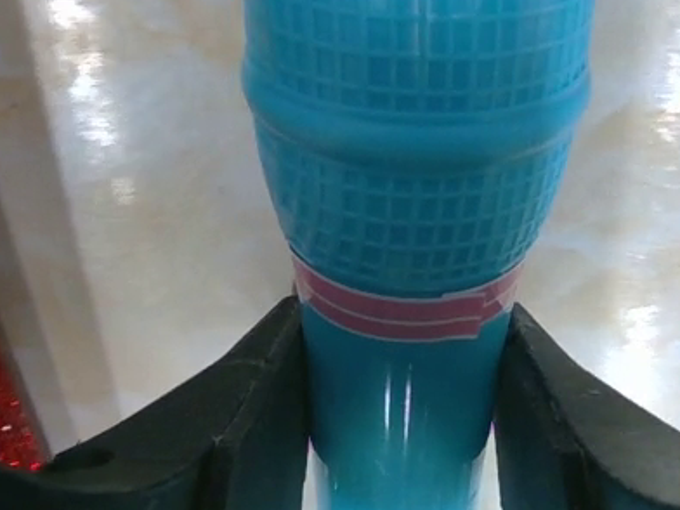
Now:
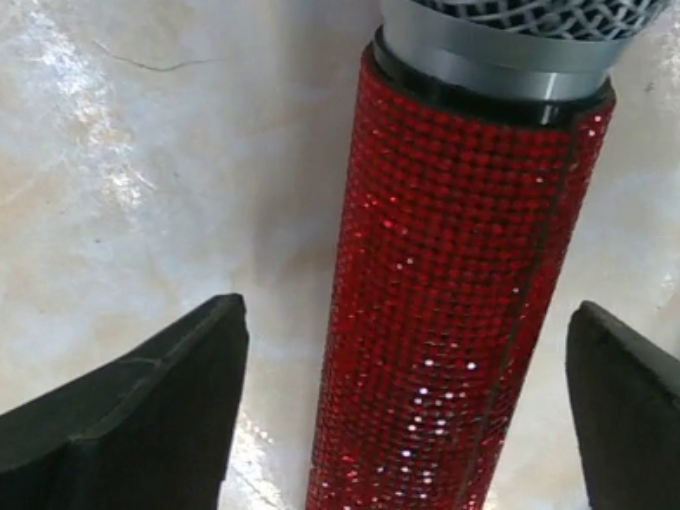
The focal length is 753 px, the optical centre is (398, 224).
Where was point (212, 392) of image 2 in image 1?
on the gripper
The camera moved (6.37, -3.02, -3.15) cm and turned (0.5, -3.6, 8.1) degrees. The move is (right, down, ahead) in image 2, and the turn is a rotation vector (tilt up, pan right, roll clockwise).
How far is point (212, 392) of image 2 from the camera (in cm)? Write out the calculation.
Same point in image 1: it moves with the camera, so can't triangulate
Estimated depth ≈ 12.4 cm
